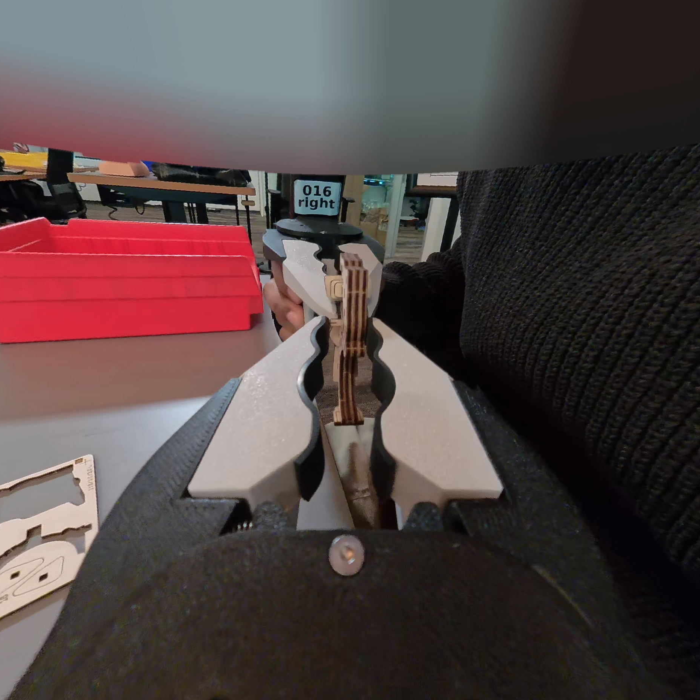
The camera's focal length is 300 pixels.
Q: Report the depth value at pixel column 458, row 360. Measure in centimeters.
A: 34.2 cm.
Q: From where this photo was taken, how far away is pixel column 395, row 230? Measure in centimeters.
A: 395.8 cm.
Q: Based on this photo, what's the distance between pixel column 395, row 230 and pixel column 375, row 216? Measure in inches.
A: 23.3 in.
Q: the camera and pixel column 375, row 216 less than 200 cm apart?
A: No.
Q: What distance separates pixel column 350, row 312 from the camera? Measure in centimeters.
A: 13.2 cm.
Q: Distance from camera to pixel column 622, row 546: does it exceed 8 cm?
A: Yes.
